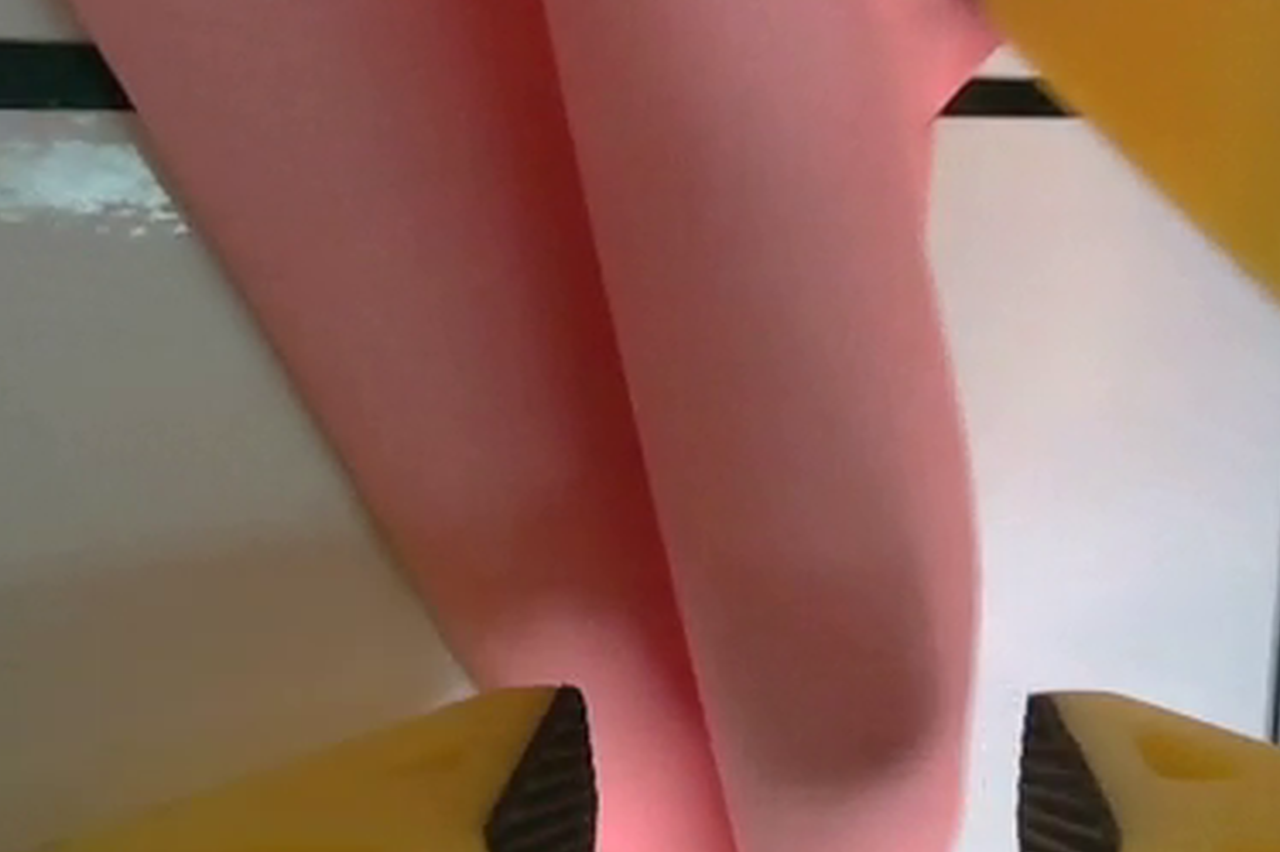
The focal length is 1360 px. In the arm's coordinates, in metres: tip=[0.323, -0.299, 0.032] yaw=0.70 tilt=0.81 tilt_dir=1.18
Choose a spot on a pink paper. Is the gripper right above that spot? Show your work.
Pink paper: at (545, 162)
Going straight down, the gripper lands at: (645, 666)
Error right in the picture ~ -0.008 m
Error up in the picture ~ 0.041 m
Picture right, in the arm's axes = (cos(yaw), sin(yaw)) = (cos(0.70), sin(0.70)) = (0.765, 0.644)
Picture up, in the arm's axes = (-sin(yaw), cos(yaw)) = (-0.644, 0.765)
Move = error right * picture right + error up * picture up = -0.008 * (0.765, 0.644) + 0.041 * (-0.644, 0.765) = (-0.033, 0.026) m
Target = tip + move = (0.323, -0.299) + (-0.033, 0.026) = (0.290, -0.273) m
Length of the move = sqrt((-0.033)**2 + 0.026**2) = 0.042 m
Lined up (within 0.02 m)? 0.042 >= 0.02, so no
